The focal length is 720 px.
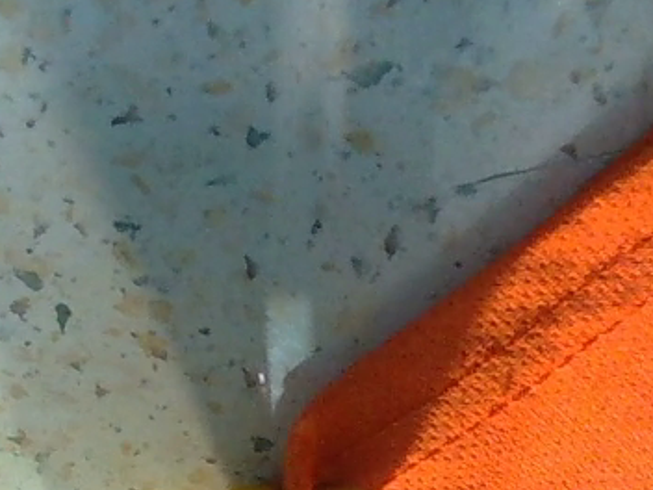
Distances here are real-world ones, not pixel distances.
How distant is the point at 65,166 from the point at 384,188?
32mm

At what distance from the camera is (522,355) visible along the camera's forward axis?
0.271ft

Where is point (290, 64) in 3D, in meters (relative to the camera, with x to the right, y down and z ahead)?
(-0.003, -0.017, 0.068)

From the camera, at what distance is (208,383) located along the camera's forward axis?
8.2 cm

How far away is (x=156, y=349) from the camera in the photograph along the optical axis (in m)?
0.079

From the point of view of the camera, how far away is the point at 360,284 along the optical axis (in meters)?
0.079

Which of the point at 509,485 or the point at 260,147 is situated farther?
the point at 509,485

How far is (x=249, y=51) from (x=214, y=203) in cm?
1.5

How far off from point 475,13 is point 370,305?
0.104ft

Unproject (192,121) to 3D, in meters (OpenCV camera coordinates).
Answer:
(-0.013, -0.012, 0.069)

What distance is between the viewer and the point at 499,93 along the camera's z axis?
0.072 meters

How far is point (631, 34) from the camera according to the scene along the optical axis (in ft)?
0.233

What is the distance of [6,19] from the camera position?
0.063m

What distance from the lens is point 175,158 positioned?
70 mm

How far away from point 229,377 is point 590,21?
53 millimetres

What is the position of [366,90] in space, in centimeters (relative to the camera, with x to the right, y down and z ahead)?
(0.4, -1.5, 7.0)

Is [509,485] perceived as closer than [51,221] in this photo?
No

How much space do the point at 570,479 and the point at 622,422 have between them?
0.010m

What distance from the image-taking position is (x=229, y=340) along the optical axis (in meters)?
0.080

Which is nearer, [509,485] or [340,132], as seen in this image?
[340,132]
